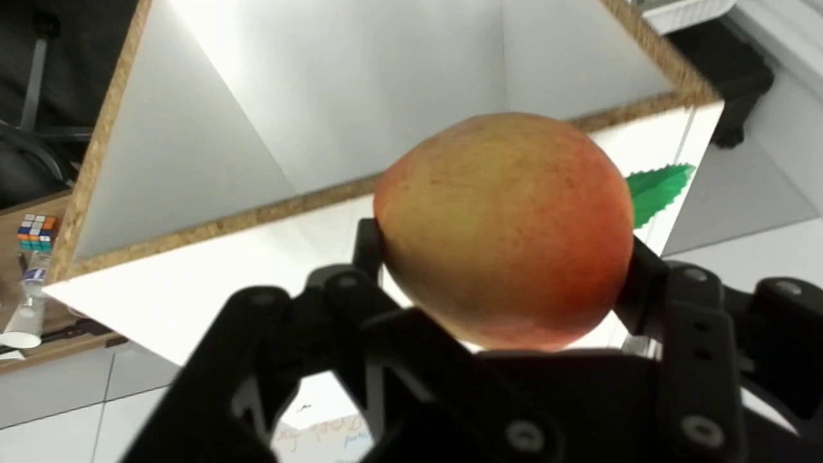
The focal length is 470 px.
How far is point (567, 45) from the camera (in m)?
0.294
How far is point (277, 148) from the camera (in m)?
0.520
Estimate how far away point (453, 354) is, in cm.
8.4
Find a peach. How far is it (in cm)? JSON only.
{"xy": [505, 231], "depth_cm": 12.7}
